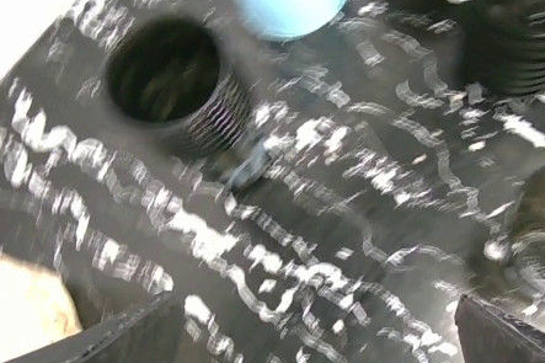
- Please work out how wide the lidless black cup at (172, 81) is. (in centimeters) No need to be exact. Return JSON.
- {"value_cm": 7}
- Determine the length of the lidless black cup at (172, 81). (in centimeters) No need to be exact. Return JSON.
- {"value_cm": 14}
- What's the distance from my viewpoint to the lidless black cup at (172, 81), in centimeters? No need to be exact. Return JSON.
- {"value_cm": 36}
